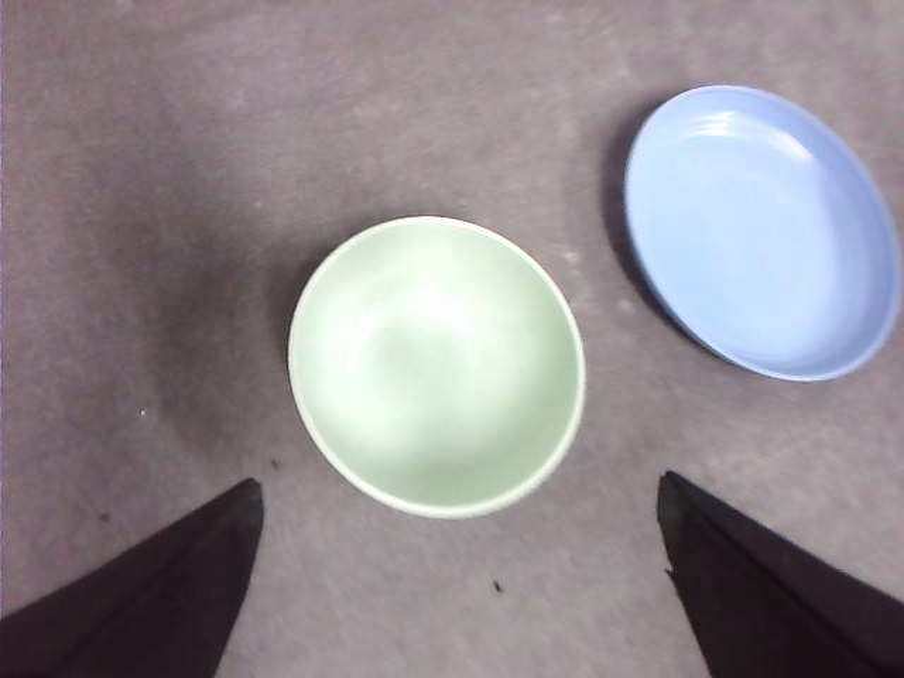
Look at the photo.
(1) Is the bowl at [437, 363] on the left or right of the gripper as seen in the photo?
Solution: Left, I think.
(2) How much more must the gripper move forward for its fingers to be level with the plate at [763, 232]?
Solution: Approx. 32.0 centimeters.
(3) how far do I still have to push forward to be even with the bowl
Solution: Estimated 20.1 centimeters.
(4) I'm aiming for the plate: left or right from here?
Solution: I'd say right.
